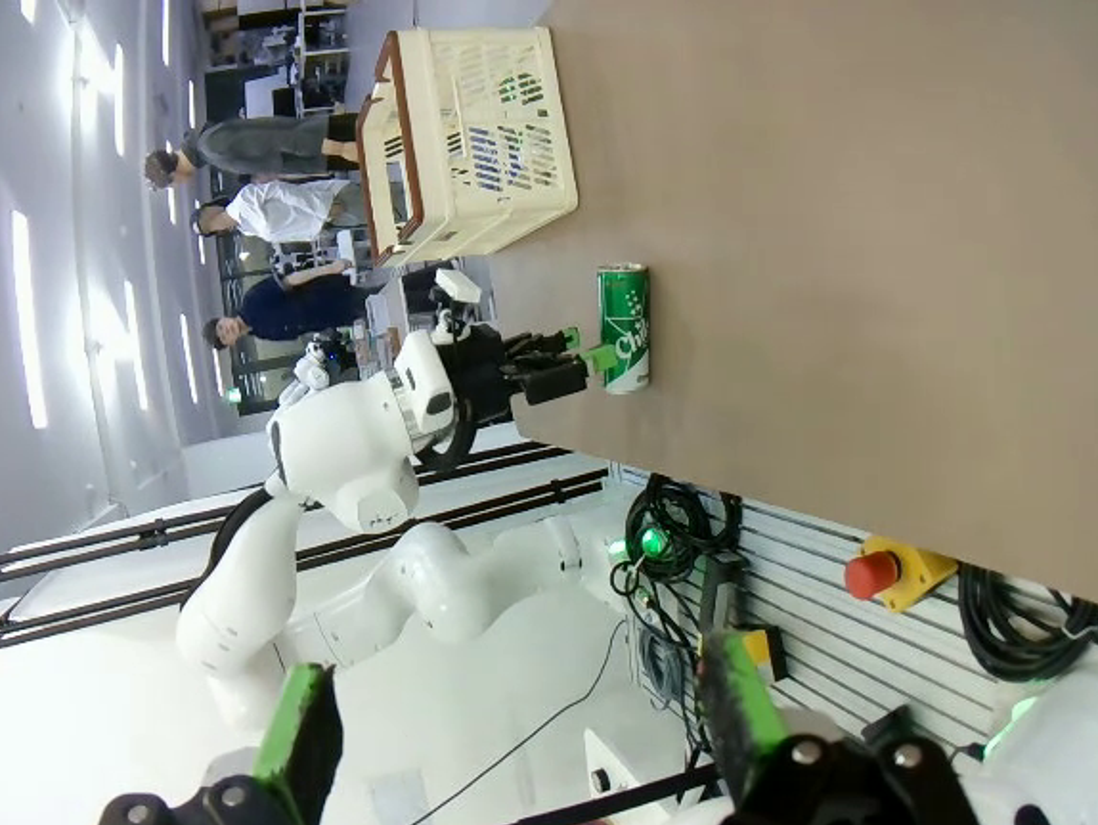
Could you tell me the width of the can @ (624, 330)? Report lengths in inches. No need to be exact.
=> 2 in
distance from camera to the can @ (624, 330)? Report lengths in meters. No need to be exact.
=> 0.71 m
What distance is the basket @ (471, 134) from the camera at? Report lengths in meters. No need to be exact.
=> 0.74 m
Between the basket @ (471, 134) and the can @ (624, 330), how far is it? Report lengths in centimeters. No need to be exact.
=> 30 cm
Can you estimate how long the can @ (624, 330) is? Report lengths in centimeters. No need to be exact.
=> 14 cm
